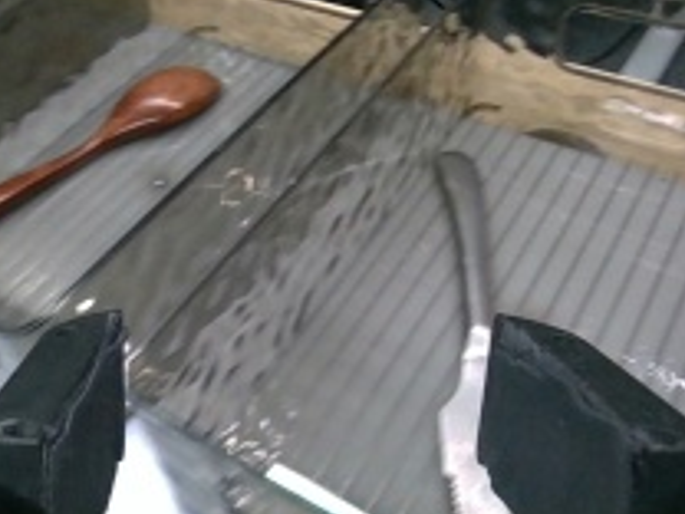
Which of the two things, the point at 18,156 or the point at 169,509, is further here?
the point at 18,156

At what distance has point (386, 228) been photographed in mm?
324

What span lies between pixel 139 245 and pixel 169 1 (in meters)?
0.250

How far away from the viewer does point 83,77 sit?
15.68 inches

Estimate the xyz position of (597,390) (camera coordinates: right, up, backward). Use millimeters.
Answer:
(28, -15, -83)

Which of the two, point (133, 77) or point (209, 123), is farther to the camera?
point (133, 77)

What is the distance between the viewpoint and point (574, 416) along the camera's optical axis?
8.4 cm

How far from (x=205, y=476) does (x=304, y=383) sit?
0.272ft

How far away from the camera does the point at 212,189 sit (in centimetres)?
25.4

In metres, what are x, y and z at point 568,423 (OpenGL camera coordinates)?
(0.025, -0.019, -0.085)

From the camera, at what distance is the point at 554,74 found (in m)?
0.350

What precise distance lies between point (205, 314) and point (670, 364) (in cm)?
17.2

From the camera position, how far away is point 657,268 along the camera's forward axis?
1.012ft

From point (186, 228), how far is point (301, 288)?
52 mm

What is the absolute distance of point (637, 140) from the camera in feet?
1.139

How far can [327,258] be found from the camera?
11.30 inches

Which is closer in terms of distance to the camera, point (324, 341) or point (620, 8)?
point (324, 341)
